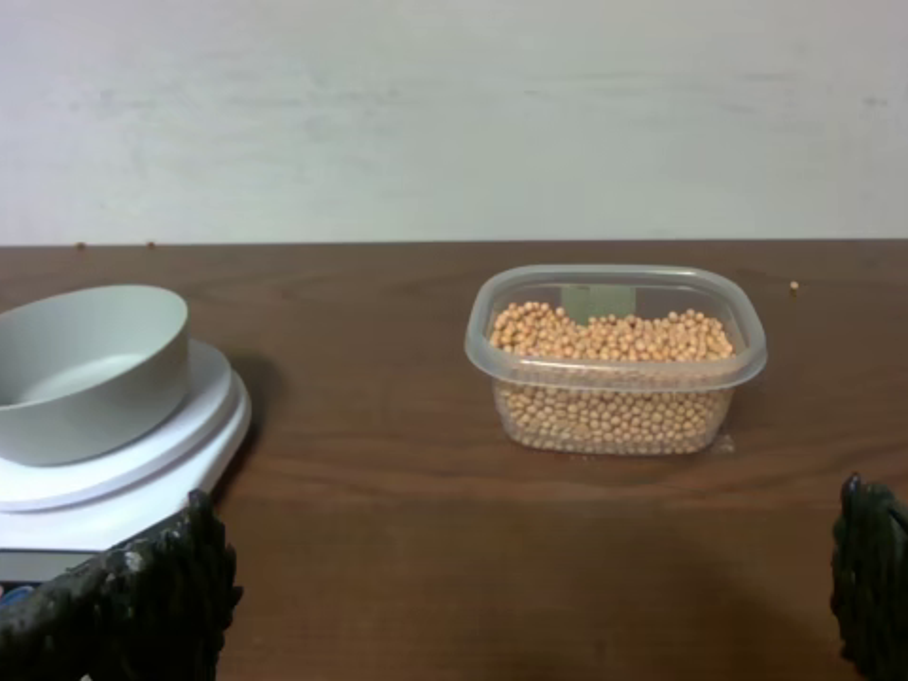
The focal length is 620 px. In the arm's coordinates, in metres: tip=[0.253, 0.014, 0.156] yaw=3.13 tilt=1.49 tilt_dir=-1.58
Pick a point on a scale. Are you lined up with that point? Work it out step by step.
Scale: at (17, 521)
Spot straight below the gripper: below the picture
Offset right in the picture ≈ -0.250 m
Offset up in the picture ≈ 0.147 m
Picture right, in the arm's axes = (cos(yaw), sin(yaw)) = (cos(3.13), sin(3.13)) = (-1.000, 0.012)
Picture up, in the arm's axes = (-sin(yaw), cos(yaw)) = (-0.012, -1.000)
Move = offset right × picture right + offset up × picture up = -0.250 × (-1.000, 0.012) + 0.147 × (-0.012, -1.000) = (0.248, -0.150) m
Target = tip + move = (0.253, 0.014) + (0.248, -0.150) = (0.501, -0.136) m
Length of the move = √(0.248² + (-0.150)²) = 0.290 m
Lined up (within 0.02 m)? 0.290 ≥ 0.02, so no
